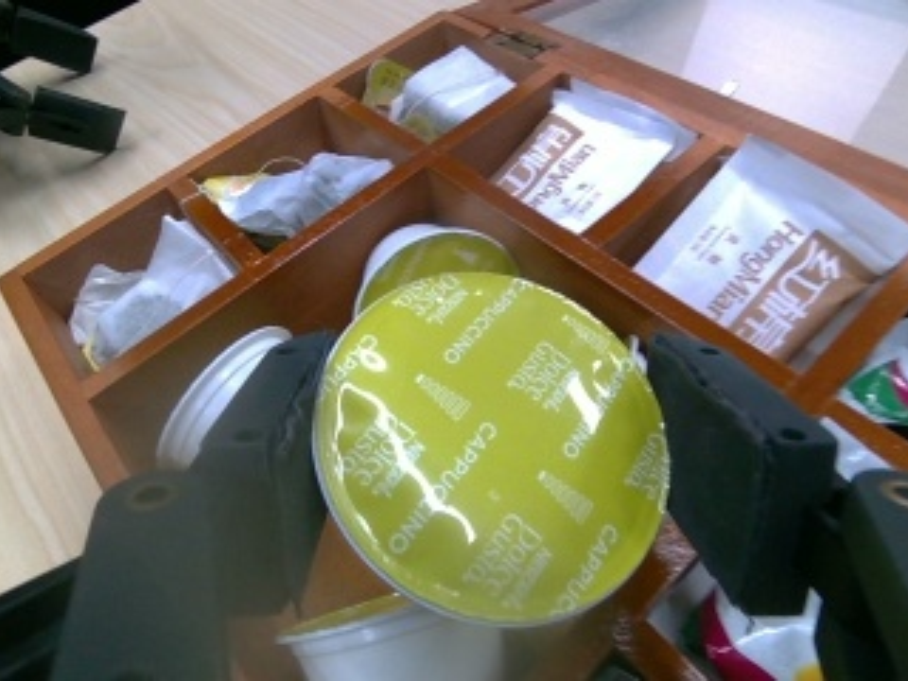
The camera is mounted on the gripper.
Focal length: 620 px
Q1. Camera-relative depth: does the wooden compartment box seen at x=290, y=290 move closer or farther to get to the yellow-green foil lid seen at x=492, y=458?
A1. closer

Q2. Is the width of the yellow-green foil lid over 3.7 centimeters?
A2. yep

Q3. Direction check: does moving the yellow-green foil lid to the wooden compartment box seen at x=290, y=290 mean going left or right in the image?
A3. left

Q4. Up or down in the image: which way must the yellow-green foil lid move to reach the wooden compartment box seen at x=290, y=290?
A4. up

